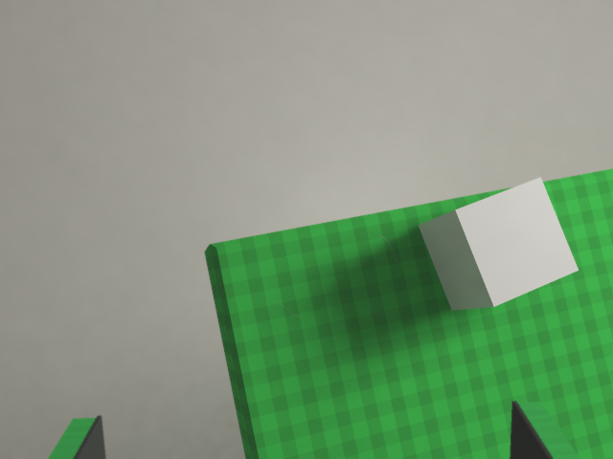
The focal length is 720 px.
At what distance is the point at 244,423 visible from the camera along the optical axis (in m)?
0.26

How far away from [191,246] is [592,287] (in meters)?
0.81

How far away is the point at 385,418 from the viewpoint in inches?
10.56

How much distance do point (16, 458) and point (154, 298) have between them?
0.893ft

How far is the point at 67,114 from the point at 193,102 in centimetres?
18.0

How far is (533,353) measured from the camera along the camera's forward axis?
0.933 feet

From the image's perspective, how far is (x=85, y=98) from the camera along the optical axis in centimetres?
104.9

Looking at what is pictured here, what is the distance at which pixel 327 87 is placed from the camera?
1129mm

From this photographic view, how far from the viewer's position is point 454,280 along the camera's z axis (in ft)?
0.88

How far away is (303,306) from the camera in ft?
0.88

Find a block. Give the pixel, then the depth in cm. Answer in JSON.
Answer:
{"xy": [498, 248], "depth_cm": 24.9}

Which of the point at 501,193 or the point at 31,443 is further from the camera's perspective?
the point at 31,443

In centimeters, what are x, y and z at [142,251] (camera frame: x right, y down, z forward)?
(-23.3, 3.2, 103.4)

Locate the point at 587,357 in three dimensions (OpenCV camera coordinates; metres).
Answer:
(0.113, 0.051, 0.289)

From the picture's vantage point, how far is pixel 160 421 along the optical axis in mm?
1007

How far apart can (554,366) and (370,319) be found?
0.08 m
